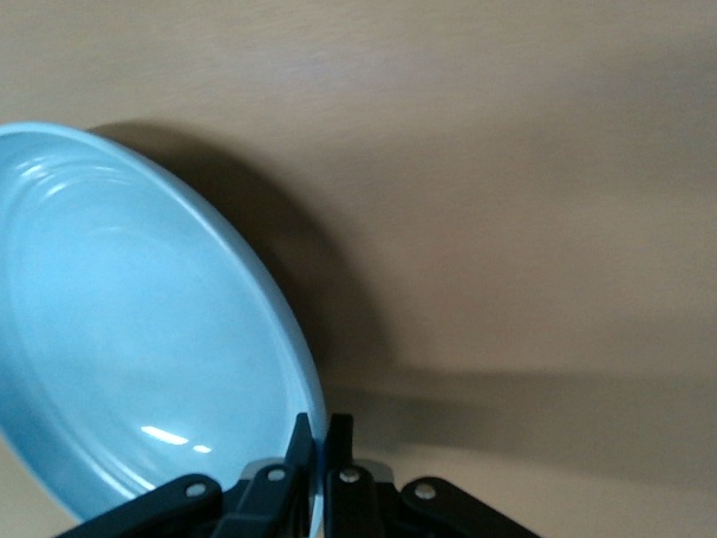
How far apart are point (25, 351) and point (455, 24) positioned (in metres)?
0.23

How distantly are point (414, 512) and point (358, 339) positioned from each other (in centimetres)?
6.7

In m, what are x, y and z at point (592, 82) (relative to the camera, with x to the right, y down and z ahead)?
(0.056, -0.045, 0.109)

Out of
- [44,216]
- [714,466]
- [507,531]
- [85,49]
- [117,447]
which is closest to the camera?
[507,531]

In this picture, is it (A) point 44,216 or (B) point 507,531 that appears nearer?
(B) point 507,531

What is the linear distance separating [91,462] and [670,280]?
263 millimetres

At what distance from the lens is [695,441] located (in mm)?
134

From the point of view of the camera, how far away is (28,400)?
223 mm

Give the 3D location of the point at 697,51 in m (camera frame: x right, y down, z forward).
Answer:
(0.075, -0.048, 0.101)

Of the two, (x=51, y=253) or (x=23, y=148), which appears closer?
(x=23, y=148)

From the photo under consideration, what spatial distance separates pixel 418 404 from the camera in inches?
6.45

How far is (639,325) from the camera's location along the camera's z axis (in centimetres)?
12.7

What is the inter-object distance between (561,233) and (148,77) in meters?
0.14

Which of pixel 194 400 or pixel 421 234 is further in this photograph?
pixel 194 400

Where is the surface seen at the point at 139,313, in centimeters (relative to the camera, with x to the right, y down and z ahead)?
(-8.8, 1.8, 18.2)

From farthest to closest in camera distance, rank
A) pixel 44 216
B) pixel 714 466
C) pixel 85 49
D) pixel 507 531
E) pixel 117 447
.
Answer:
pixel 117 447, pixel 44 216, pixel 85 49, pixel 714 466, pixel 507 531

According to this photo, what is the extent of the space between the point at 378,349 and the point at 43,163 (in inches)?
5.46

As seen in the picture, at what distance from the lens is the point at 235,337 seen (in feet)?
0.55

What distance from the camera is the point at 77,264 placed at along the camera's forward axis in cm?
18.2

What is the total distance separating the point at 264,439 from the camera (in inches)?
7.14

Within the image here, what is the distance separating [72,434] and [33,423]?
0.02m

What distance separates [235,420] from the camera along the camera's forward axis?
7.27 inches

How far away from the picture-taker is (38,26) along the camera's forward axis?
158 mm
